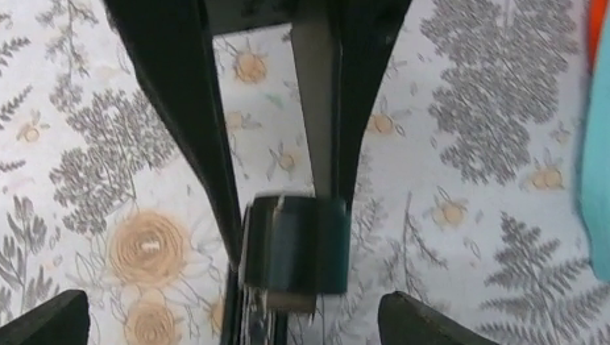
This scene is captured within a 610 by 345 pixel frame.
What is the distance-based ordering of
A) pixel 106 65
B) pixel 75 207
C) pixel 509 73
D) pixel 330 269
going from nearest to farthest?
pixel 330 269, pixel 75 207, pixel 106 65, pixel 509 73

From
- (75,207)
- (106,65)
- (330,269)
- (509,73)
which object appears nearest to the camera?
(330,269)

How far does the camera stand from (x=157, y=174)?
0.302 m

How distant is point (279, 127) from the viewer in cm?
31.8

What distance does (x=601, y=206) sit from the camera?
12.11 inches

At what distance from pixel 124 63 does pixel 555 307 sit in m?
0.267

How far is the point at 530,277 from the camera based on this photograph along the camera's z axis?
1.022 ft

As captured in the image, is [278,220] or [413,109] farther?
[413,109]

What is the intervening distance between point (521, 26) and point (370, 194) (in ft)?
0.442

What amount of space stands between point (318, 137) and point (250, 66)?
16.5cm

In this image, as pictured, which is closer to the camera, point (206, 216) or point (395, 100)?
point (206, 216)

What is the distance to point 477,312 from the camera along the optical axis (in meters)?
0.302

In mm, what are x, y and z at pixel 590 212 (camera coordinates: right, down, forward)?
(146, 22, 312)

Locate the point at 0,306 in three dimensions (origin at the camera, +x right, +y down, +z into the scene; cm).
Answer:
(-15.6, 6.8, 27.1)

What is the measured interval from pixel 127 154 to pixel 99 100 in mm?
35

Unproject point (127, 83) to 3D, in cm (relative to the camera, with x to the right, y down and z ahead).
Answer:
(-9.9, -4.9, 31.4)

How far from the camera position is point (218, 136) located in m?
0.152

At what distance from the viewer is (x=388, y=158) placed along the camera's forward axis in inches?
12.62

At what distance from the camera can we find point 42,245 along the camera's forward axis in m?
0.283

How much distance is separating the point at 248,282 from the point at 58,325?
0.046 meters

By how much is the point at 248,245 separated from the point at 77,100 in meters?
0.209

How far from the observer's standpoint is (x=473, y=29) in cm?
35.0
